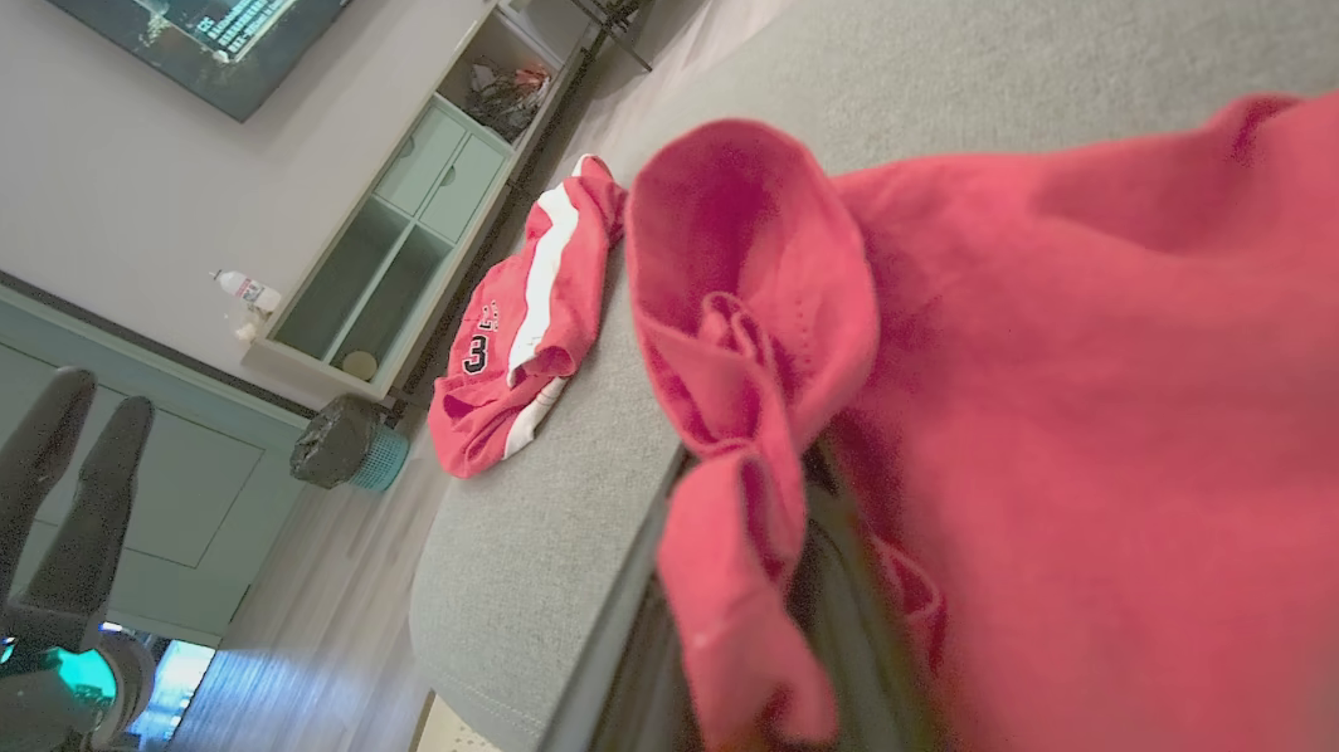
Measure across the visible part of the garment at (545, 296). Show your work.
Real size ≈ 21.7 cm
Edges: (443, 465), (615, 183)
Size in the image = sqrt((615 - 443)^2 + (465 - 183)^2) = 330 px
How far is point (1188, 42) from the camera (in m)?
0.16
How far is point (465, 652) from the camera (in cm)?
34.5
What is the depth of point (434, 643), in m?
0.38
